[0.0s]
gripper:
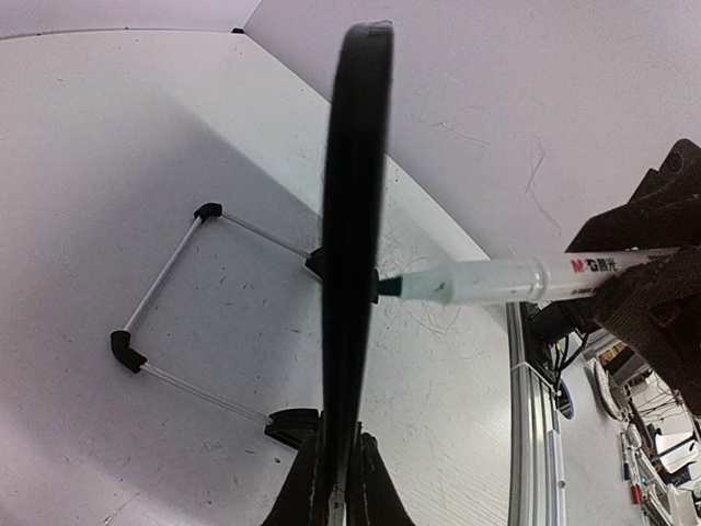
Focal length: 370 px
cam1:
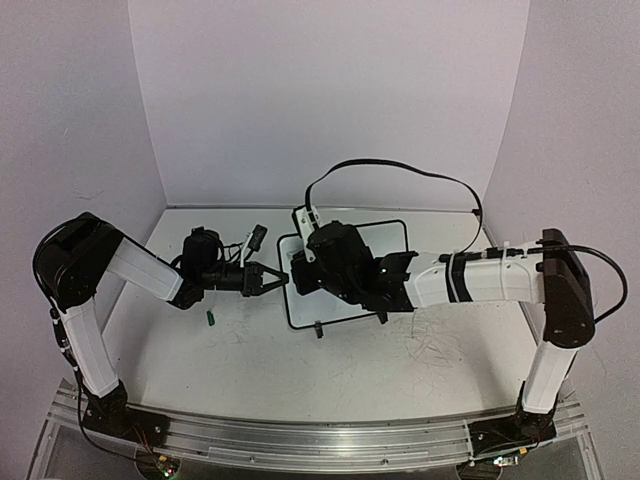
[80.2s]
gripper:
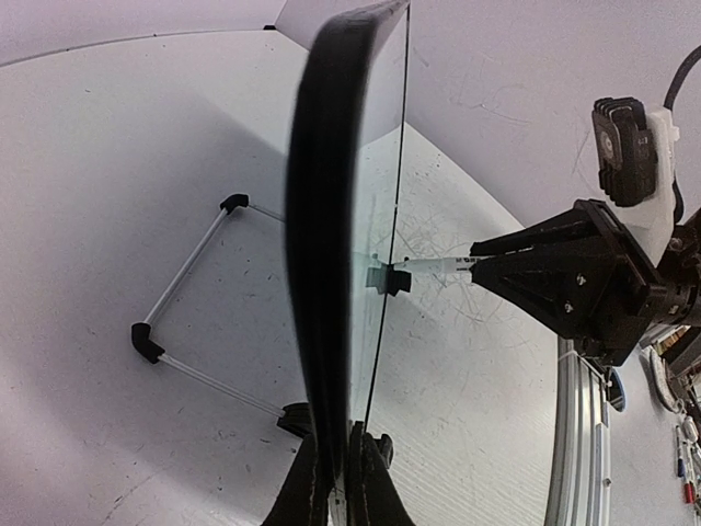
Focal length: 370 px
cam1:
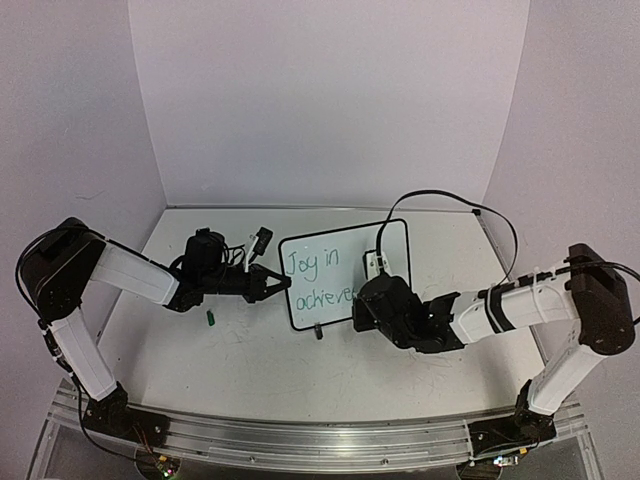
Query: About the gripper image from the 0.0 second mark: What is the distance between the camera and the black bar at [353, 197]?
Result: 4.2 cm.
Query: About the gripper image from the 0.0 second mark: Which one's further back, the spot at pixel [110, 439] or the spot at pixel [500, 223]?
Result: The spot at pixel [500, 223].
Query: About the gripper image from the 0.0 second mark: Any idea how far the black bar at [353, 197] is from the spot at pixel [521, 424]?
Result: 46.0 cm.
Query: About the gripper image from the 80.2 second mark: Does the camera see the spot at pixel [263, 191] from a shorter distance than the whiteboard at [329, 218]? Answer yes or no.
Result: No.
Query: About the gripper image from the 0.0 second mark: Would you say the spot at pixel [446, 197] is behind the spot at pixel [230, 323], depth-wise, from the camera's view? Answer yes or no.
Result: Yes.
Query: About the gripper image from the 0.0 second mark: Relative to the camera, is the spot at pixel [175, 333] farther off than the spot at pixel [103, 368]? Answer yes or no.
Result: Yes.
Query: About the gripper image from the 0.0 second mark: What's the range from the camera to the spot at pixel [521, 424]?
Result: 38.7 cm.
